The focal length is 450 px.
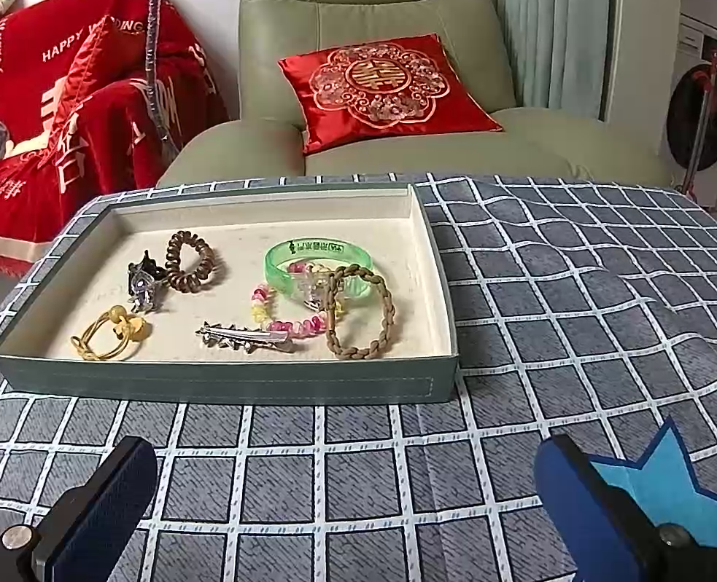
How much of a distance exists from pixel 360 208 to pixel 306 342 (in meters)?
0.164

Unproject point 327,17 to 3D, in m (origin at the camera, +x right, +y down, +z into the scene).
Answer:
(-0.078, -0.757, 1.072)

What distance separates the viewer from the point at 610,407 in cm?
22.4

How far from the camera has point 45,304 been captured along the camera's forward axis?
28.4cm

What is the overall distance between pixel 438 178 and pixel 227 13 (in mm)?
1380

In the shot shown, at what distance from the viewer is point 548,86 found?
112.0 centimetres

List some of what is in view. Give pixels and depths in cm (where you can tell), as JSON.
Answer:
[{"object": "green bangle", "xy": [318, 261]}, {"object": "grey-green tray", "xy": [225, 381], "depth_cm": 22.2}, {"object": "yellow hair tie", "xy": [110, 331]}, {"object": "green armchair", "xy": [378, 57], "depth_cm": 95.5}, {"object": "silver hair clip", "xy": [243, 337], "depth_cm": 26.4}, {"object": "brown braided bracelet", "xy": [364, 315]}]

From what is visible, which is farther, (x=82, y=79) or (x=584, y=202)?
(x=82, y=79)

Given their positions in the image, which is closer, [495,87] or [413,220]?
[413,220]

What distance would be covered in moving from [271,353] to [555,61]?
1208mm

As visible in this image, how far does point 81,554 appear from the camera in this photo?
0.187 feet

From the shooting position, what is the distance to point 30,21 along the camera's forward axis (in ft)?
3.430

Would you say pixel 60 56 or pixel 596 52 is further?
pixel 60 56

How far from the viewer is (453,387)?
0.746ft

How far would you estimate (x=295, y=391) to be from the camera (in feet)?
0.745

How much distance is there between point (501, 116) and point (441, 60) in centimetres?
20.3

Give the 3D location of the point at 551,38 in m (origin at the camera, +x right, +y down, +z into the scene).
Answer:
(0.541, -0.711, 1.032)

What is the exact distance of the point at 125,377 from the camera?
22.2 centimetres
